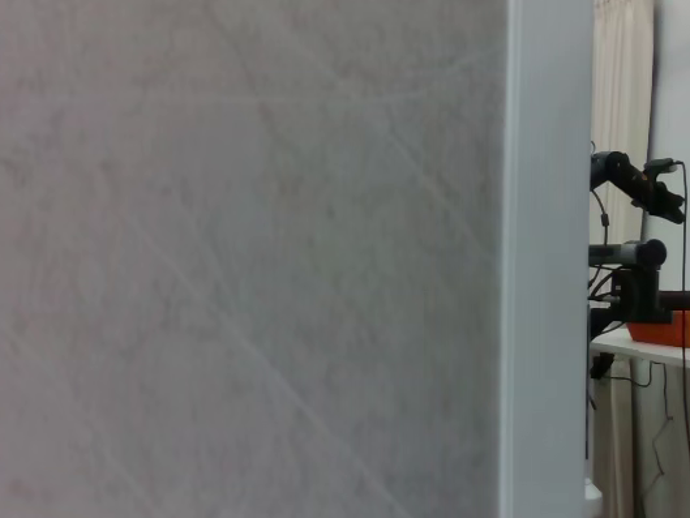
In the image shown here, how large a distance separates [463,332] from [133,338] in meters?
0.20

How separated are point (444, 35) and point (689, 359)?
1590mm

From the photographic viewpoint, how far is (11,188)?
0.44 metres

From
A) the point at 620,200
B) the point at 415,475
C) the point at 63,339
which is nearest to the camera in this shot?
the point at 63,339

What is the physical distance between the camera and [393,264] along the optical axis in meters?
0.49

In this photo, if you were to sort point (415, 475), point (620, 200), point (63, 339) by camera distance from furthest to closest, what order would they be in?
point (620, 200), point (415, 475), point (63, 339)

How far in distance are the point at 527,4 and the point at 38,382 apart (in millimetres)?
373

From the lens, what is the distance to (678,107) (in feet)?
8.60

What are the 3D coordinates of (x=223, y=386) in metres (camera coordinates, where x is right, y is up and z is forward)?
(-0.072, -0.076, 0.466)

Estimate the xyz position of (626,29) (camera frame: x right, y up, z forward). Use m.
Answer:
(0.961, 0.783, 2.732)

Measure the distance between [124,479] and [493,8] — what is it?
14.42 inches

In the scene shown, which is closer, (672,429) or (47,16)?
(47,16)

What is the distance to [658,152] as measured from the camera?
2.71 meters

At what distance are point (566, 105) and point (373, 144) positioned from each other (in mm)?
132

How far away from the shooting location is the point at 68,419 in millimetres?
446

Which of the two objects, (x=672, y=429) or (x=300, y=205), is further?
(x=672, y=429)

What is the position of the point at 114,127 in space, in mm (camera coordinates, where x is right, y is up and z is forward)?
(-131, 75, 452)

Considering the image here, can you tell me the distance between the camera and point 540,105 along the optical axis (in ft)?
1.68

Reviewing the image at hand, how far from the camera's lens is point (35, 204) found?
0.44 meters

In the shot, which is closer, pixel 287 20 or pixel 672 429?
pixel 287 20

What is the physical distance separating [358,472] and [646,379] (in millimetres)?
2557

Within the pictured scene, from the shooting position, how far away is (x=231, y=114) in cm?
46.8

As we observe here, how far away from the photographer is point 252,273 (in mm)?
470
